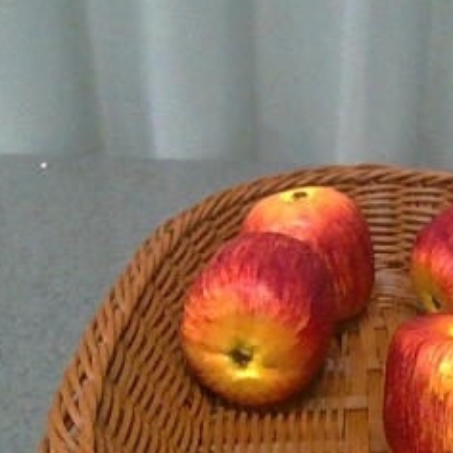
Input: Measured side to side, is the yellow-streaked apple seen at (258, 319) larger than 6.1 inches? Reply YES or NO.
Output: NO.
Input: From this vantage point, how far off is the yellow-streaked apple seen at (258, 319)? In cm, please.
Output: About 31.0 centimeters.
